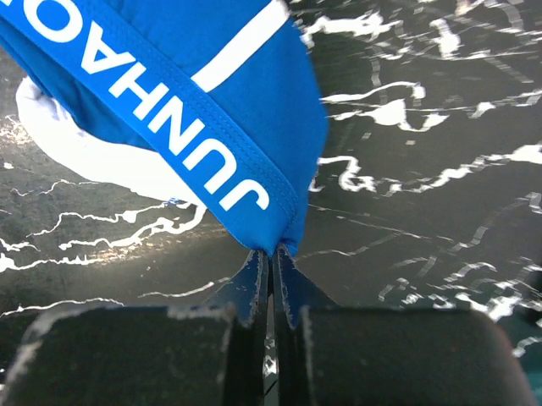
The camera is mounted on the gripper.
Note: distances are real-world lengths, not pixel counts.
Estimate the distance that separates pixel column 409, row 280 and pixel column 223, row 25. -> The vector from pixel column 409, row 280 to pixel column 223, row 25 has a length of 7.7 inches.
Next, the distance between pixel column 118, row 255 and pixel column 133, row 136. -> The segment joining pixel column 118, row 255 and pixel column 133, row 136 has a length of 2.8 inches.
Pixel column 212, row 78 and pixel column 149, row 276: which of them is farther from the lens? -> Of pixel column 212, row 78 and pixel column 149, row 276, the one with the larger depth is pixel column 149, row 276.
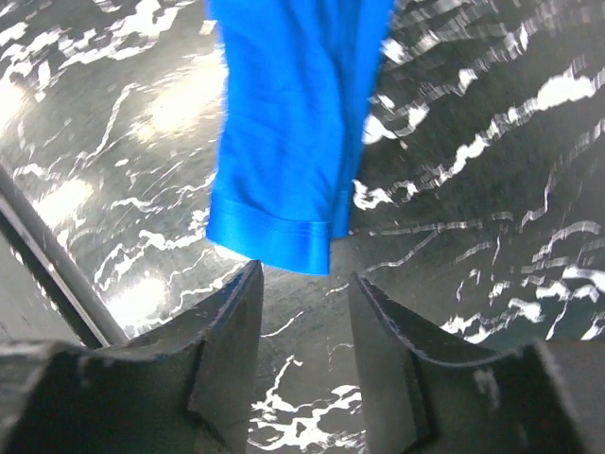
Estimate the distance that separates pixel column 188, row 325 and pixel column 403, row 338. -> The vector from pixel column 188, row 325 to pixel column 403, row 338 has a length of 2.0 inches.
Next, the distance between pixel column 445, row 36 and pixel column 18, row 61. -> The segment joining pixel column 445, row 36 and pixel column 18, row 61 has a length of 11.6 inches.
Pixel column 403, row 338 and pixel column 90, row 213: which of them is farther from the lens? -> Of pixel column 403, row 338 and pixel column 90, row 213, the one with the larger depth is pixel column 90, row 213.
